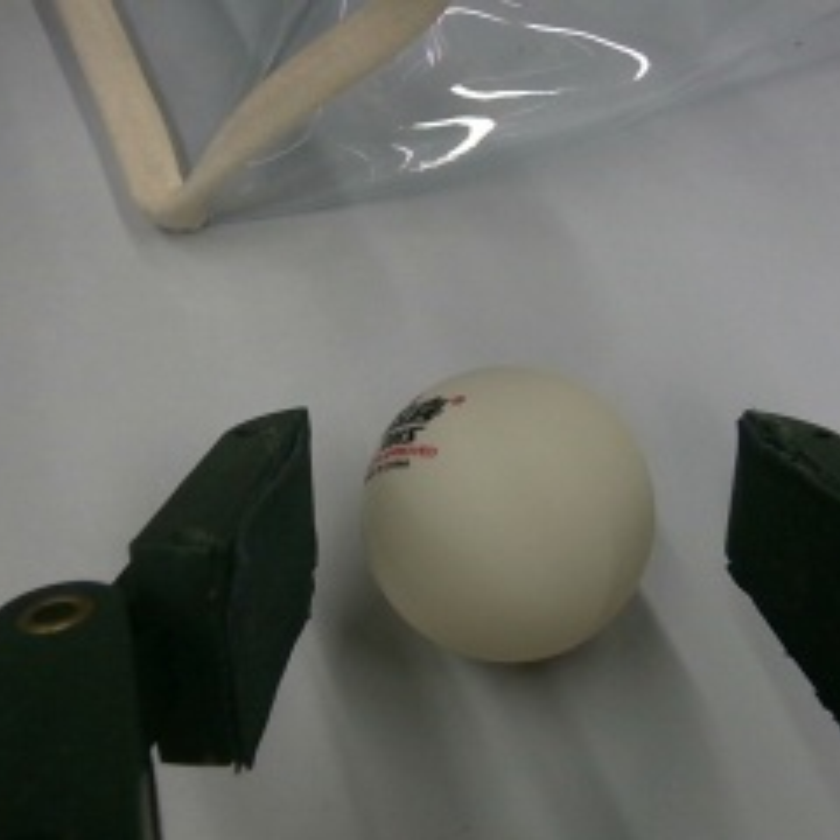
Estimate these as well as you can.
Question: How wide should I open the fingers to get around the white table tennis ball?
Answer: 36 millimeters, roughly.

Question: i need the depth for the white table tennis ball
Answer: That's 88 millimeters.

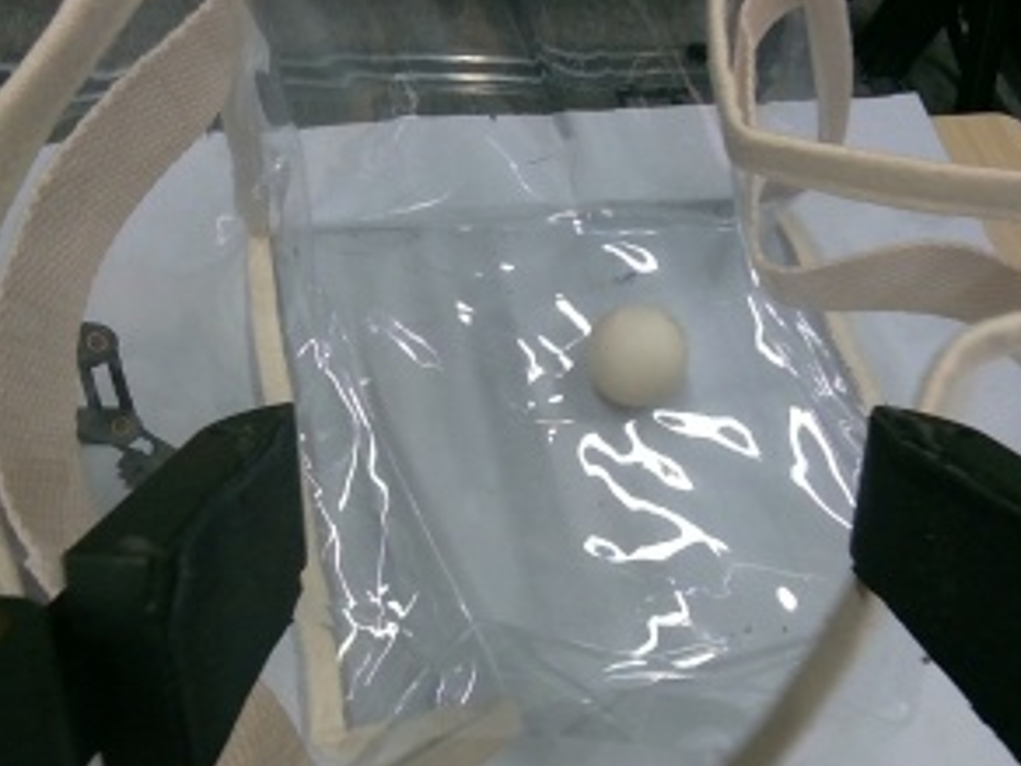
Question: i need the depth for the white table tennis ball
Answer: That's 321 millimeters.

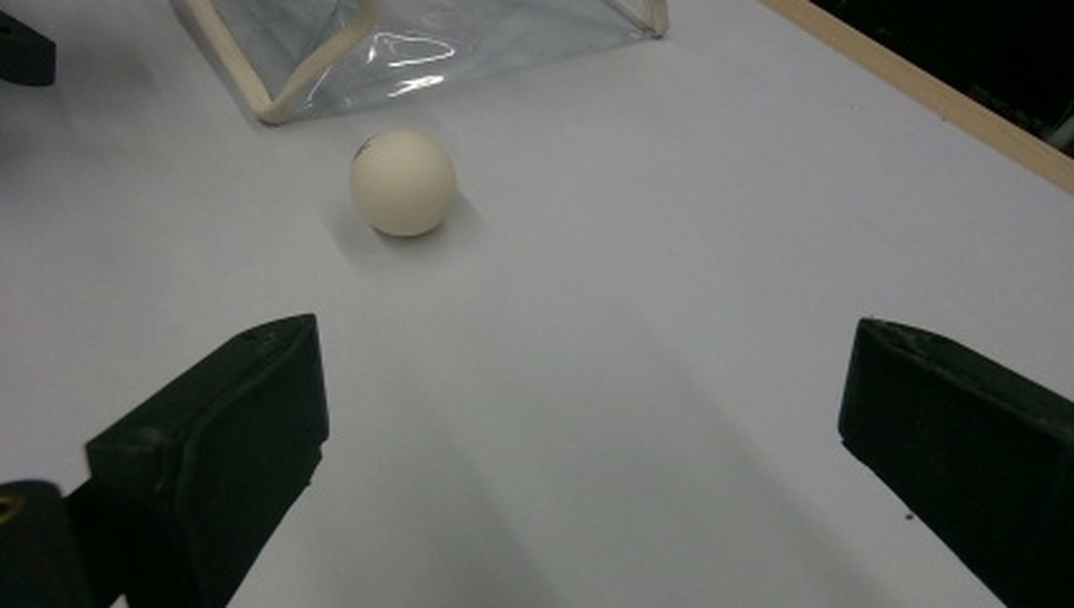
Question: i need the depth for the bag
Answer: That's 236 millimeters.

